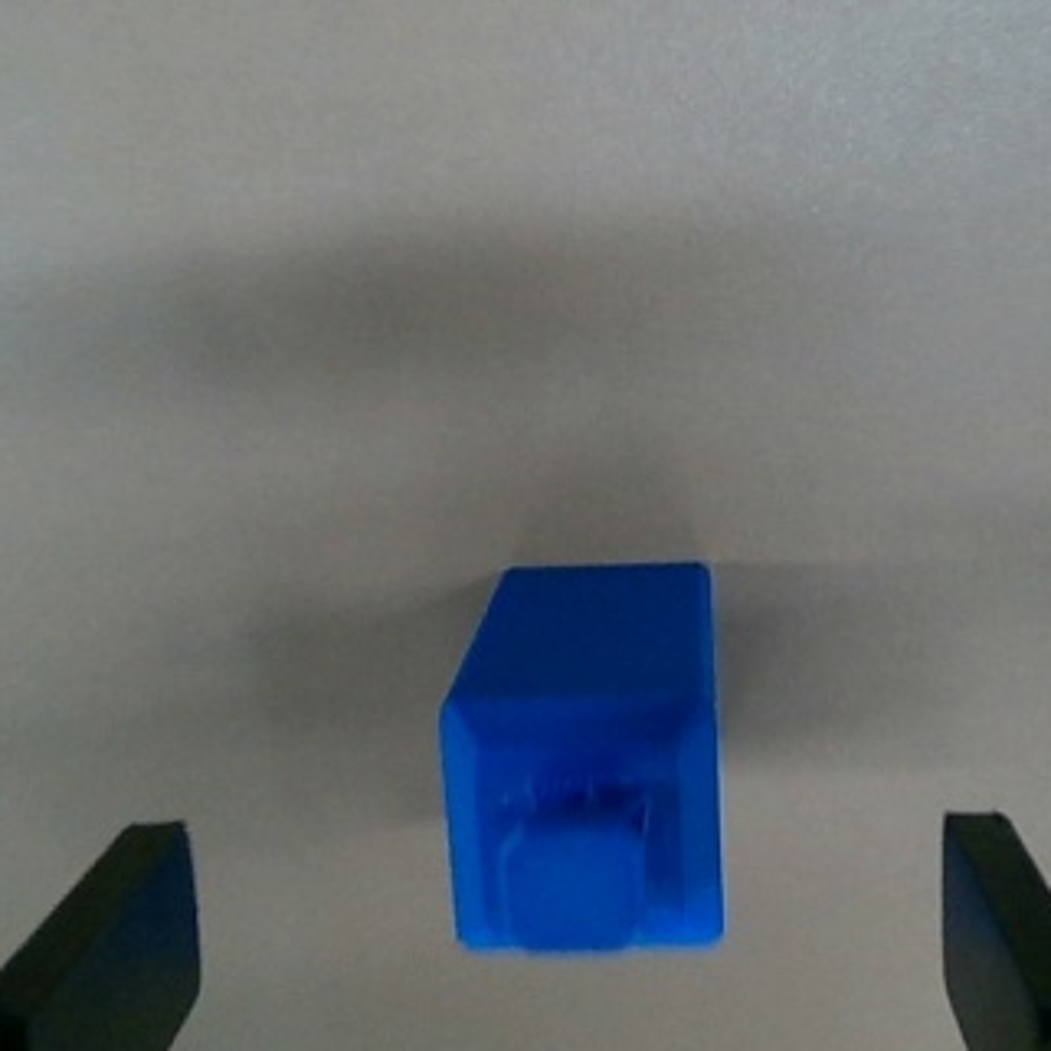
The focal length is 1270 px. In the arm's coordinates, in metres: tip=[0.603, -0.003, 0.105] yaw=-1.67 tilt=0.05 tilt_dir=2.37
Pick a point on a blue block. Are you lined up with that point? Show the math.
Blue block: pixel (584, 699)
Going straight down, the gripper lands at: (610, 653)
Offset right in the image: about -0.004 m
Offset up in the image: about -0.003 m
Image right, in the arm's axes = (cos(yaw), sin(yaw)) = (cos(-1.67), sin(-1.67)) = (-0.099, -0.995)
Image up, in the arm's axes = (-sin(yaw), cos(yaw)) = (0.995, -0.099)
Move = offset right * image right + offset up * image up = -0.004 * (-0.099, -0.995) + (-0.003) * (0.995, -0.099) = (-0.003, 0.004) m
Target = tip + move = (0.603, -0.003) + (-0.003, 0.004) = (0.600, 0.001) m
Distance to move = sqrt((-0.003)^2 + 0.004^2) = 0.005 m
Lined up (within 0.02 m)? 0.005 < 0.02, so yes
